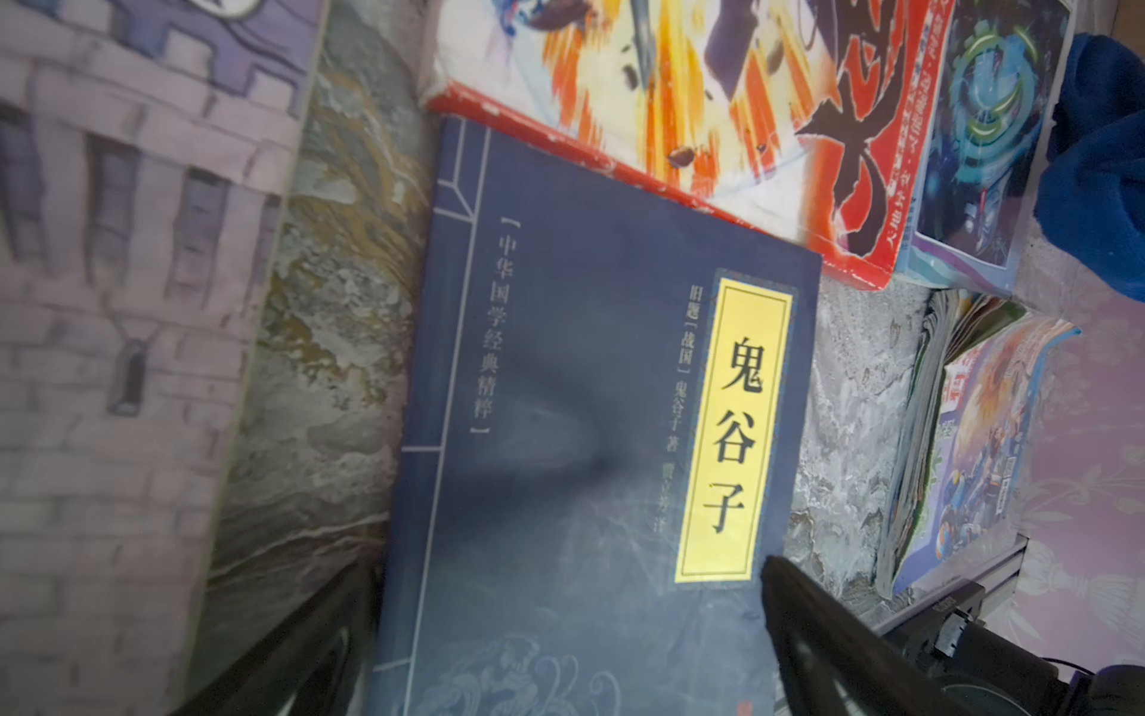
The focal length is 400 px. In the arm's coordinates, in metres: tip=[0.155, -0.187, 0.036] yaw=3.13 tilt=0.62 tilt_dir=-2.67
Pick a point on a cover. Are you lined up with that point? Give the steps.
Cover: at (1008, 48)
Going straight down, the gripper lands at: (546, 552)
Error right in the image ~ 0.315 m
Error up in the image ~ 0.185 m
Image right, in the arm's axes = (cos(yaw), sin(yaw)) = (cos(3.13), sin(3.13)) = (-1.000, 0.012)
Image up, in the arm's axes = (-sin(yaw), cos(yaw)) = (-0.012, -1.000)
Move = error right * image right + error up * image up = 0.315 * (-1.000, 0.012) + 0.185 * (-0.012, -1.000) = (-0.317, -0.181) m
Goal = tip + move = (0.155, -0.187) + (-0.317, -0.181) = (-0.162, -0.368) m
Distance to move = sqrt((-0.317)**2 + (-0.181)**2) = 0.365 m
Lined up (within 0.02 m)? 0.365 >= 0.02, so no
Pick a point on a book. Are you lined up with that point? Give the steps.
Book: at (614, 341)
Going straight down, the gripper lands at: (546, 552)
Error right in the image ~ 0.023 m
Error up in the image ~ 0.050 m
Image right, in the arm's axes = (cos(yaw), sin(yaw)) = (cos(3.13), sin(3.13)) = (-1.000, 0.012)
Image up, in the arm's axes = (-sin(yaw), cos(yaw)) = (-0.012, -1.000)
Move = error right * image right + error up * image up = 0.023 * (-1.000, 0.012) + 0.050 * (-0.012, -1.000) = (-0.024, -0.050) m
Goal = tip + move = (0.155, -0.187) + (-0.024, -0.050) = (0.131, -0.237) m
Distance to move = sqrt((-0.024)**2 + (-0.050)**2) = 0.055 m
Lined up (within 0.02 m)? 0.055 >= 0.02, so no
